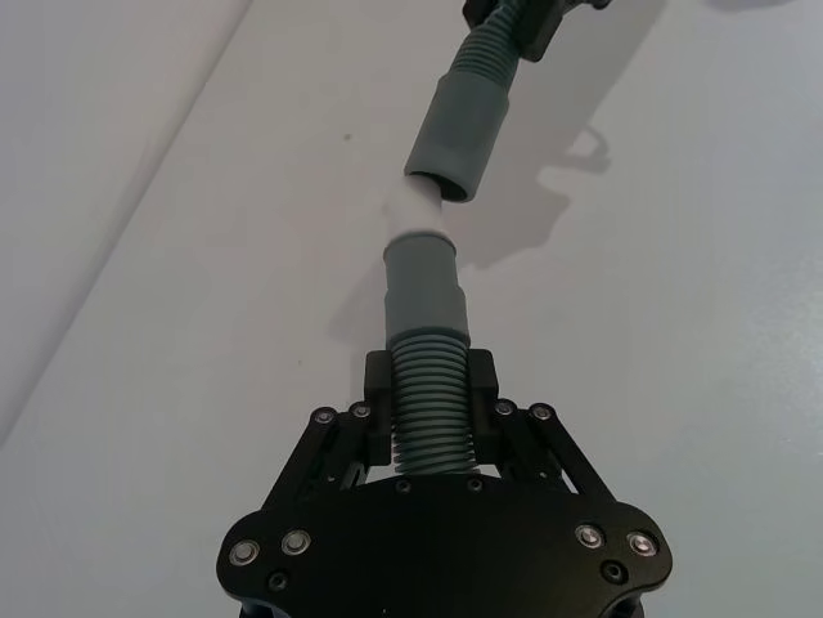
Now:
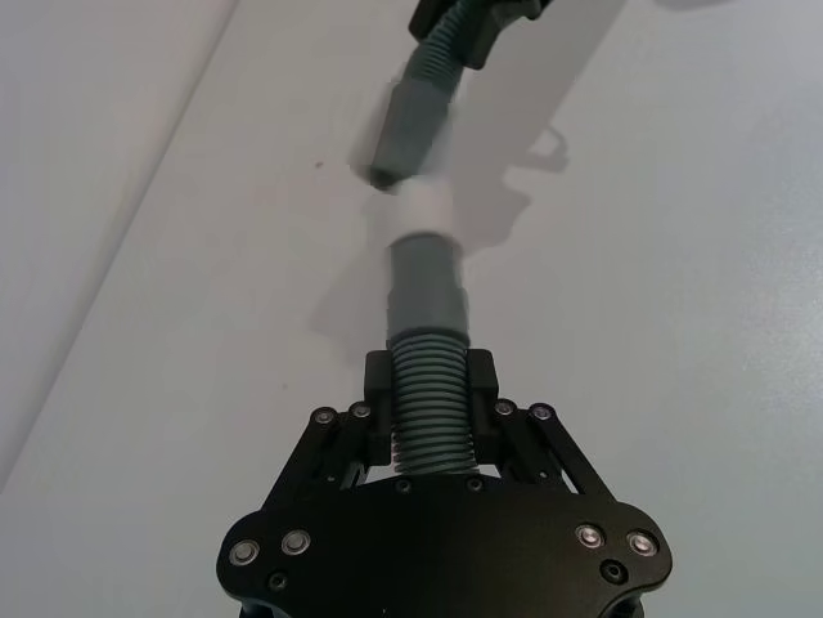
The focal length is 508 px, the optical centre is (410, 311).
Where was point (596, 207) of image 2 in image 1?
[638, 212]
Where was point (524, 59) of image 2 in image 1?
[564, 59]
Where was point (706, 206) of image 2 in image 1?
[756, 216]
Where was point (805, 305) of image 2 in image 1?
out of view
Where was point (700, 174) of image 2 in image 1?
[750, 182]
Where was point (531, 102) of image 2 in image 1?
[572, 102]
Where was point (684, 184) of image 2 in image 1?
[733, 192]
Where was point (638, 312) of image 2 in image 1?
[682, 322]
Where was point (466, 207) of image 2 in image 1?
[501, 207]
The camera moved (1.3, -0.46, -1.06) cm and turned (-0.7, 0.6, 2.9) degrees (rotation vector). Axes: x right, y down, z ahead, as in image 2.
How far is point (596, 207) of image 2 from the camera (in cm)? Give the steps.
In image 1: (638, 212)
Lens distortion: small
Without the rotation = (638, 212) rotated by (0.7, -0.6, -2.9) degrees = (627, 195)
Shift in x = 627 - 596 = 31 px
Pixels from centre = 627 - 410 = 217 px
Depth = (focal length · move right - pixels from centre · move ahead) / shift = (508 · 1.3 - 217 · (-1.06)) / 31 = (660.4 - (-230.02)) / 31 = 890.42 / 31 = 28.7 cm
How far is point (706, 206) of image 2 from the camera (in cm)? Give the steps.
In image 1: (756, 216)
Lens distortion: small
Without the rotation = (756, 216) rotated by (0.7, -0.6, -2.9) degrees = (744, 193)
Shift in x = 744 - 706 = 38 px
Pixels from centre = 744 - 410 = 334 px
Depth = (focal length · move right - pixels from centre · move ahead) / shift = (508 · 1.3 - 334 · (-1.06)) / 38 = (660.4 - (-354.04)) / 38 = 1014.44 / 38 = 26.7 cm
